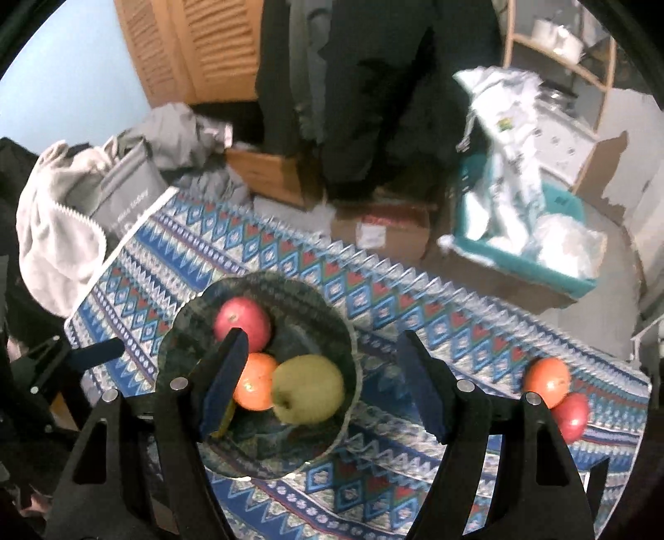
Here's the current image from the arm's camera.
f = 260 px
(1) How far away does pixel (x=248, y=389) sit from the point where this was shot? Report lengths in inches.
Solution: about 9.1 in
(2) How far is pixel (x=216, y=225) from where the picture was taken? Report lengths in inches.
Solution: about 15.9 in
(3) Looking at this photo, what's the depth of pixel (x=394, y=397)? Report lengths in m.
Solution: about 0.236 m
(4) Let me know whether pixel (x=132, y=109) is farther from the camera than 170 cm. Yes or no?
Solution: no
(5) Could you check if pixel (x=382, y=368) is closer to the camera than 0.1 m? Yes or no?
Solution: no
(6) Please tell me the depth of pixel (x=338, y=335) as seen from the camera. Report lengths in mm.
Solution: about 271 mm
